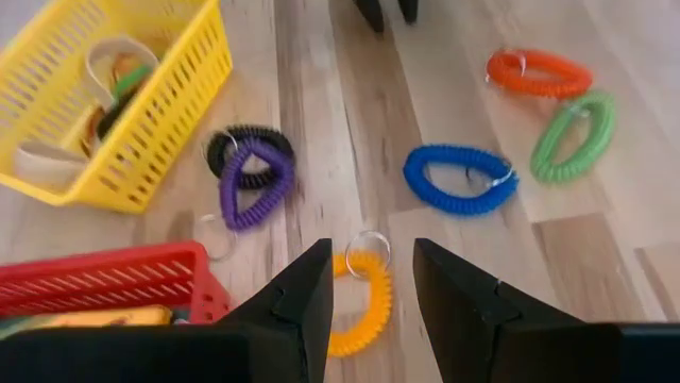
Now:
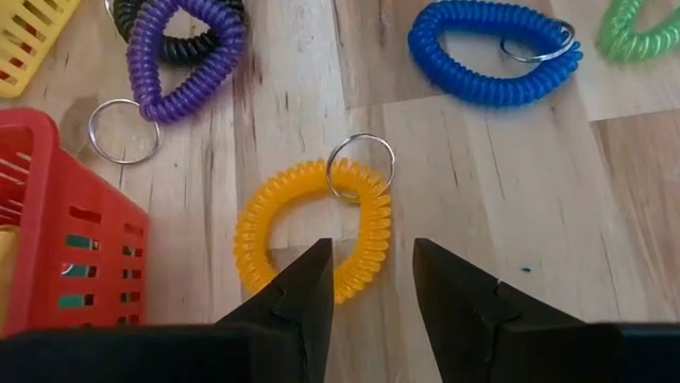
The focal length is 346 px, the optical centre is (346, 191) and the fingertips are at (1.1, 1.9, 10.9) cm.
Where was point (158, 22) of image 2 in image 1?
[238, 165]
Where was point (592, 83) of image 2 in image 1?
[530, 197]
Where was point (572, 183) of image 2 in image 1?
[519, 267]
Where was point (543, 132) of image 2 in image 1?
[498, 232]
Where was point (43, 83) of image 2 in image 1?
[156, 203]
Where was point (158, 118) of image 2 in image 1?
[237, 228]
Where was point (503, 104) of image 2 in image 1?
[469, 213]
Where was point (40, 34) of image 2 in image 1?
[159, 172]
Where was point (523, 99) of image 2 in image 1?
[482, 210]
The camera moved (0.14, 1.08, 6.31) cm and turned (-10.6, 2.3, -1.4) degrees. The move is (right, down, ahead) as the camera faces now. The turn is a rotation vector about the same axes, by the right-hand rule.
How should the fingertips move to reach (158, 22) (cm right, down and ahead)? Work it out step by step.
In image 1: (238, 165)
Lens distortion: small
Corrected for the turn = (238, 165) rotated by (10.6, -2.3, 1.4) degrees = (220, 95)
Disparity in y = 95 − 22 = 73 px
Pixels from centre = 95 − 191 = -96 px
Depth = (focal length × move down − pixels from centre × move ahead) ÷ disparity = (346 × 1.08 − (-96) × 6.31) ÷ 73 = (373.68 − (-605.76)) ÷ 73 = 979.44 ÷ 73 = 13.4 cm
Right of the camera = (x − centre x) × depth ÷ focal length = (158 − 346) × 13.4 ÷ 346 = -7.3 cm
Down from the camera = (y − centre y) × depth ÷ focal length = (22 − 191) × 13.4 ÷ 346 = -6.5 cm
From the fingertips = (right, down, depth) − fingertips = (-7.3, -6.5, 13.4) − (1.1, 1.9, 10.9) = (-8.4, -8.4, 2.5) cm
Would the fingertips close on that exact spot? no
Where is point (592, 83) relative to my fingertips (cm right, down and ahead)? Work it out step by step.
In image 1: (530, 197)
Lens distortion: small
Corrected for the turn = (530, 197) rotated by (10.6, -2.3, 1.4) degrees = (515, 137)
Disparity in x = 515 − 592 = -77 px
Pixels from centre = 515 − 346 = 169 px
Depth = (focal length × move right − pixels from centre × move ahead) ÷ disparity = (346 × 0.14 − 169 × 6.31) ÷ (-77) = (48.44 − 1066.39) ÷ (-77) = -1017.95 ÷ (-77) = 13.2 cm
Right of the camera = (x − centre x) × depth ÷ focal length = (592 − 346) × 13.2 ÷ 346 = 9.4 cm
Down from the camera = (y − centre y) × depth ÷ focal length = (83 − 191) × 13.2 ÷ 346 = -4.1 cm
From the fingertips = (right, down, depth) − fingertips = (9.4, -4.1, 13.2) − (1.1, 1.9, 10.9) = (8.3, -6.0, 2.3) cm
Would the fingertips close on that exact spot? no
